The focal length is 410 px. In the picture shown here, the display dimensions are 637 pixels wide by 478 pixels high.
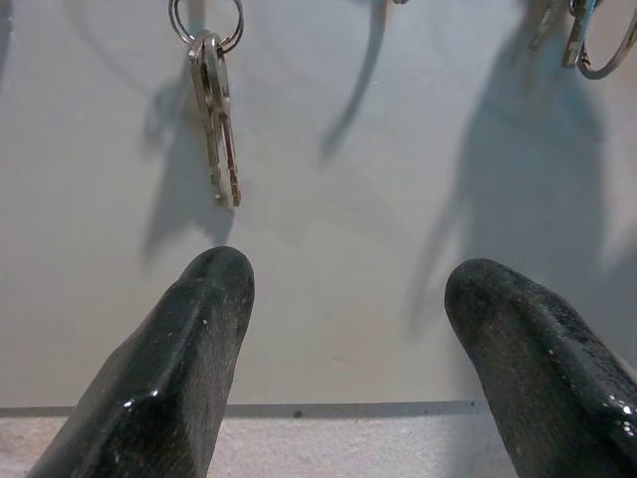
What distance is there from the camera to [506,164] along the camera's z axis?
15.9cm

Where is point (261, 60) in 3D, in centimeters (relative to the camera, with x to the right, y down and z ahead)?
(-2.1, -6.1, 14.3)

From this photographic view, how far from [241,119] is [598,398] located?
131 mm

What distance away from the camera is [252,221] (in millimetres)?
159

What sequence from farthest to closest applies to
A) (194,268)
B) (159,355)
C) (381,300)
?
(381,300)
(194,268)
(159,355)

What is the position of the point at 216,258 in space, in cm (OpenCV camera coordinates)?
(-2.5, 0.5, 9.5)

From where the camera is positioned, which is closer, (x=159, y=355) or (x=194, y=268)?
(x=159, y=355)

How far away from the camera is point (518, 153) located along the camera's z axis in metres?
0.158

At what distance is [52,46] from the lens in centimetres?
13.8

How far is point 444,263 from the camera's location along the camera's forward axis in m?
0.170

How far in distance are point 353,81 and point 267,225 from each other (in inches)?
2.47

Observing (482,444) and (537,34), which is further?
(482,444)

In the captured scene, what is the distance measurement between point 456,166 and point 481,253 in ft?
0.127

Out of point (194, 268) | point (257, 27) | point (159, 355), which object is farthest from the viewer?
point (257, 27)

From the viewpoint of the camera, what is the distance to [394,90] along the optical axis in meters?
0.149

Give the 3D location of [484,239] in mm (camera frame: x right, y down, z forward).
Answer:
(67, 2, 168)

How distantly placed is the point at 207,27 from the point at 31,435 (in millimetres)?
193

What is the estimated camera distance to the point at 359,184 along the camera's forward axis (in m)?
0.158

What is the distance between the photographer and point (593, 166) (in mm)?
162

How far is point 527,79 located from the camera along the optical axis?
0.493ft

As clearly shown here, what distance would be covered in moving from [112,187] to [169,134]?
30mm

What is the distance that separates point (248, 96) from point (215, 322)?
0.098 m
